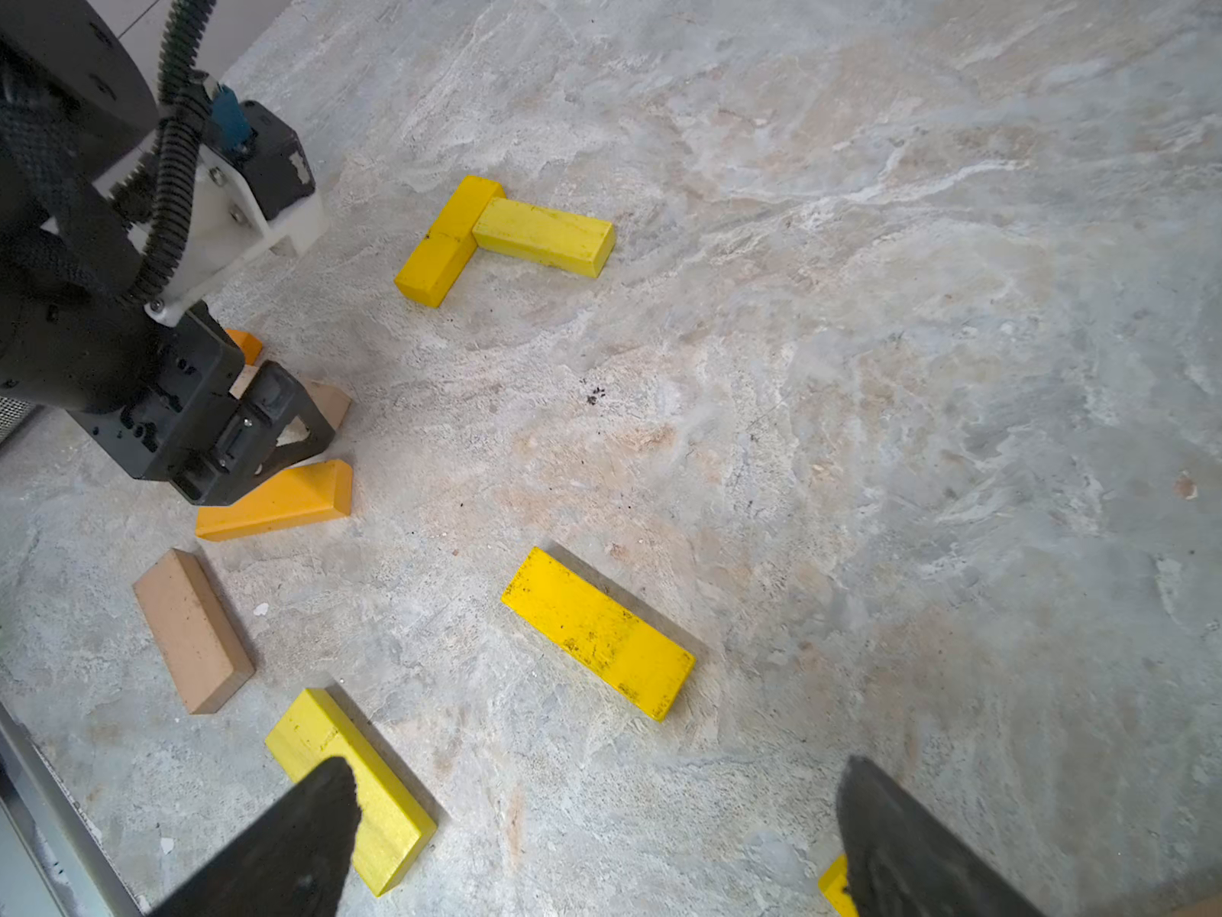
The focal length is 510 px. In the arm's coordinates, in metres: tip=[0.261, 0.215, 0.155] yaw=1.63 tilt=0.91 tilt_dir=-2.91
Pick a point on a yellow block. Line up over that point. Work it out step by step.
Yellow block: pixel (597, 632)
Spot straight below the gripper: (658, 756)
Gap right in the image ≈ -0.024 m
Gap up in the image ≈ 0.047 m
Image right, in the arm's axes = (cos(yaw), sin(yaw)) = (cos(1.63), sin(1.63)) = (-0.059, 0.998)
Image up, in the arm's axes = (-sin(yaw), cos(yaw)) = (-0.998, -0.059)
Move = gap right * image right + gap up * image up = -0.024 * (-0.059, 0.998) + 0.047 * (-0.998, -0.059) = (-0.045, -0.027) m
Goal = tip + move = (0.261, 0.215) + (-0.045, -0.027) = (0.216, 0.188) m
Length of the move = sqrt((-0.045)^2 + (-0.027)^2) = 0.052 m
Lined up before moving (within 0.02 m)? 0.052 >= 0.02, so no
